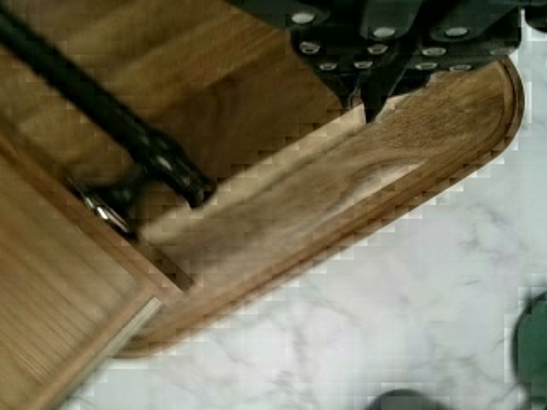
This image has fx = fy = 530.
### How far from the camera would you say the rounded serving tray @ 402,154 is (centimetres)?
40.9

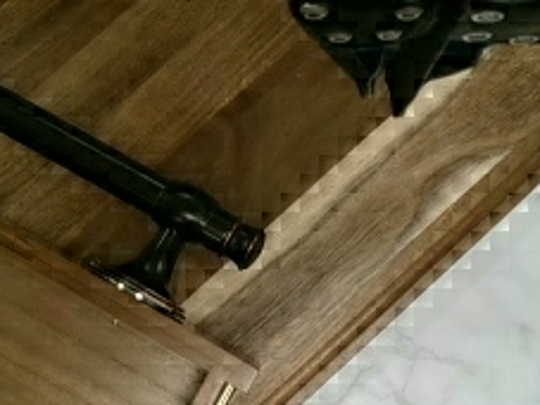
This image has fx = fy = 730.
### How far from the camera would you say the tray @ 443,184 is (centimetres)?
44.5

